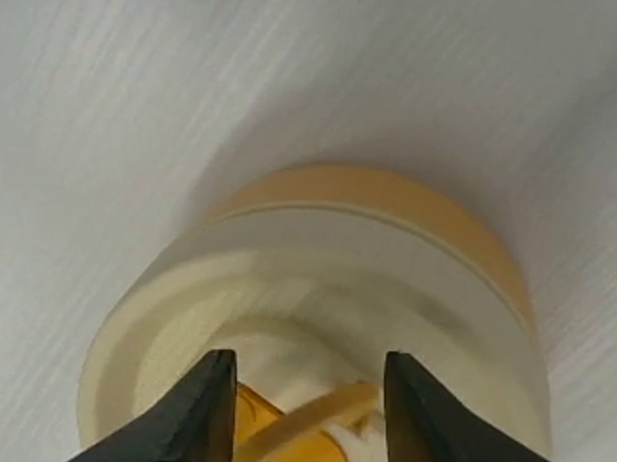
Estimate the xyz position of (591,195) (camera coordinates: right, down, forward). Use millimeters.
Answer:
(76, -9, 201)

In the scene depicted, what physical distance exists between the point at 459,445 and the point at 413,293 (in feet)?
0.202

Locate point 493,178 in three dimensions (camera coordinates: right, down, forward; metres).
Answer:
(0.051, -0.014, 0.205)

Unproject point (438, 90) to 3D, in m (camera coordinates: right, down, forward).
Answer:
(0.034, -0.037, 0.199)

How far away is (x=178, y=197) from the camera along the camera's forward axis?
0.748 ft

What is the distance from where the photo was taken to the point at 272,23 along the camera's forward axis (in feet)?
0.663

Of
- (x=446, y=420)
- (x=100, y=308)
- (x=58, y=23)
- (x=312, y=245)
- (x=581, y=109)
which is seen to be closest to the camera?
(x=446, y=420)

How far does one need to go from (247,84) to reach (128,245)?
0.219 feet

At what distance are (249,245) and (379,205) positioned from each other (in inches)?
1.33

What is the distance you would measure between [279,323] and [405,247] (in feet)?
0.106

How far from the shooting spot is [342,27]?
0.198 metres

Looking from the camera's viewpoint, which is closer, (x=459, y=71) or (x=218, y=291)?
(x=218, y=291)

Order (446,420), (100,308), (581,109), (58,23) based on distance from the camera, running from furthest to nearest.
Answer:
(100,308) > (58,23) > (581,109) > (446,420)

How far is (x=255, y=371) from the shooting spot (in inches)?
6.62

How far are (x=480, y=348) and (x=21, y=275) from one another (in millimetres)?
165

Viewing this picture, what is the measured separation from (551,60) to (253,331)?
101 mm

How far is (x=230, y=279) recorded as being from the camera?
0.162m

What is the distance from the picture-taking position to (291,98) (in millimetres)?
209

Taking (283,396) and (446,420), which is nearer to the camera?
(446,420)

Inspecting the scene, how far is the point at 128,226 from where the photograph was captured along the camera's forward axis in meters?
0.236

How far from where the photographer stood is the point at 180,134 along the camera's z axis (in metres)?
0.220

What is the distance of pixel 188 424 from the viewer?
0.334 ft

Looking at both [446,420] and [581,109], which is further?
[581,109]
